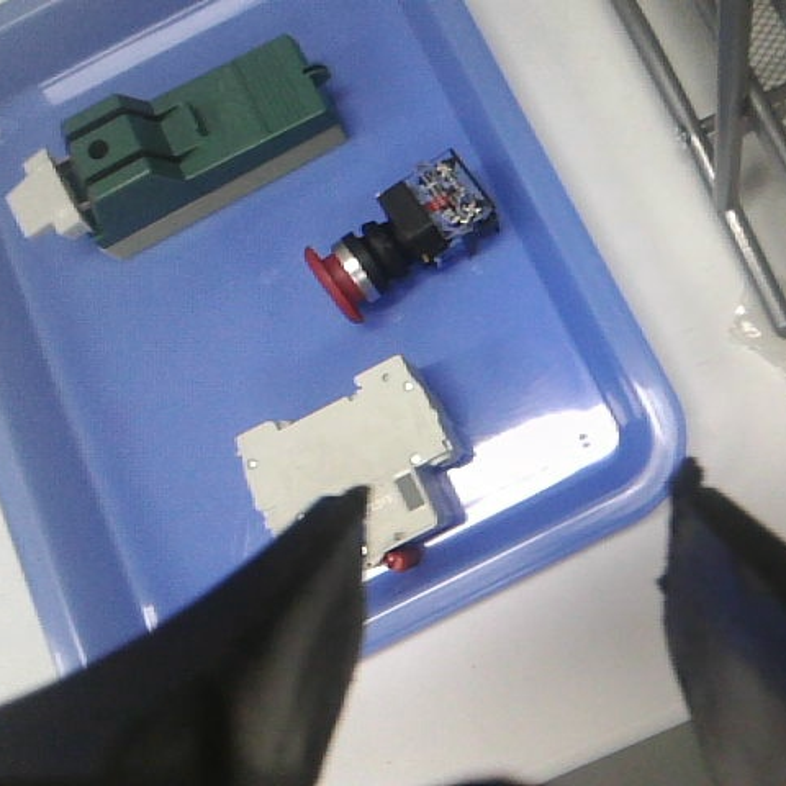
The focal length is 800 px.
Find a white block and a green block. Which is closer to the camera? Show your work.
White block: pixel (354, 467), depth ≈ 30.6 cm
Green block: pixel (184, 148), depth ≈ 34.0 cm
Depths: 30.6 < 34.0
Closer to the camera: white block
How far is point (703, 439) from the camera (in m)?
0.329
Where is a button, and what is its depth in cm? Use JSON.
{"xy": [403, 238], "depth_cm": 32.5}
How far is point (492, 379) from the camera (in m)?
0.341
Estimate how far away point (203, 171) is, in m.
0.337
